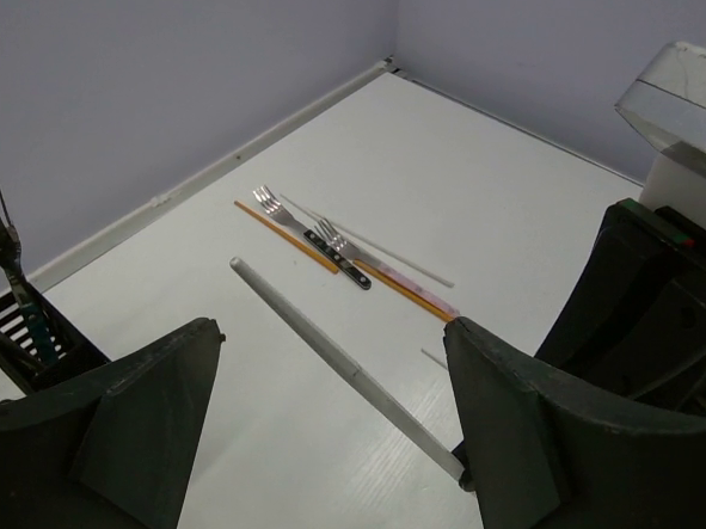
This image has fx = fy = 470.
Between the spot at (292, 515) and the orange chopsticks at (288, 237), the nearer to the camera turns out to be the spot at (292, 515).
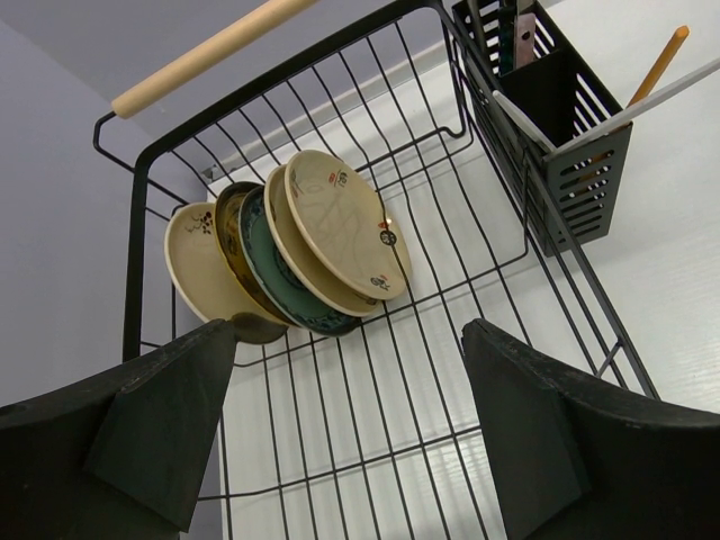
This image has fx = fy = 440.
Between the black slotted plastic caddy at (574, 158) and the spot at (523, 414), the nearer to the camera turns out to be the spot at (523, 414).
